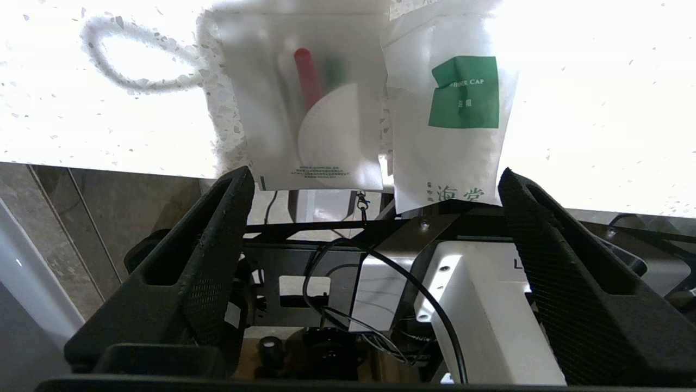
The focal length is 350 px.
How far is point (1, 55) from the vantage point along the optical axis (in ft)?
0.456

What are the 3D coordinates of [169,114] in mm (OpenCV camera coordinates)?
(-83, -41, 163)

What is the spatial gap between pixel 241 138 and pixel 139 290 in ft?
0.376

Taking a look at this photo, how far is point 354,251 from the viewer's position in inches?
12.90

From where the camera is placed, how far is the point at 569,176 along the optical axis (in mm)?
204

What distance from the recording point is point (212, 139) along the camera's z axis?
0.571ft

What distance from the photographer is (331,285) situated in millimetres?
354

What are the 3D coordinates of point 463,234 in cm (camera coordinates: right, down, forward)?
(11.6, 3.4, 35.8)

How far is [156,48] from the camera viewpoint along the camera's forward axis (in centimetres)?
14.4

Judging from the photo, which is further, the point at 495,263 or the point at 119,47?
the point at 495,263

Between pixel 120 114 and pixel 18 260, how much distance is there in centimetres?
54.0

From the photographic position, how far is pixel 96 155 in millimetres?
173

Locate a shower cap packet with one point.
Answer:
(452, 109)

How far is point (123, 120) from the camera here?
0.532 ft

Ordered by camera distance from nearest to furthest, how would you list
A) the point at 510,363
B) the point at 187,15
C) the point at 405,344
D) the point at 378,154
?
the point at 187,15 < the point at 378,154 < the point at 510,363 < the point at 405,344

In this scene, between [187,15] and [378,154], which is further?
[378,154]

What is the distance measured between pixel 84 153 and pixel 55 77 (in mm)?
38

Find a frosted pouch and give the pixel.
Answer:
(305,109)

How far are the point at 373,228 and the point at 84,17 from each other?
0.878ft
